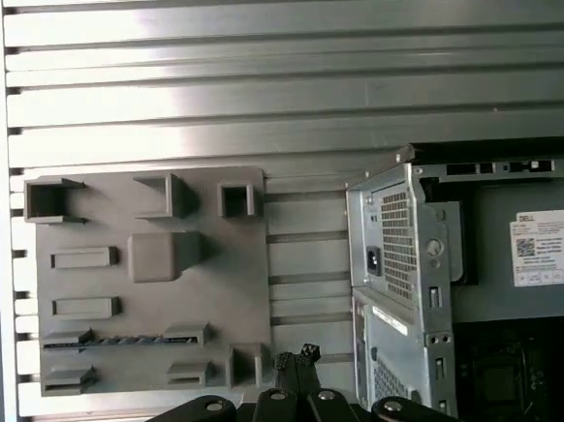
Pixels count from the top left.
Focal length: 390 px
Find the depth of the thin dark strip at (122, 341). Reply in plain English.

I'd estimate 342mm.

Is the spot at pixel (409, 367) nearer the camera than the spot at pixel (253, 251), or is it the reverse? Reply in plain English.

Going with the spot at pixel (409, 367).

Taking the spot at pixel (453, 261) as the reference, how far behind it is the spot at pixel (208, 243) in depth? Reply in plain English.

Estimated 153mm.

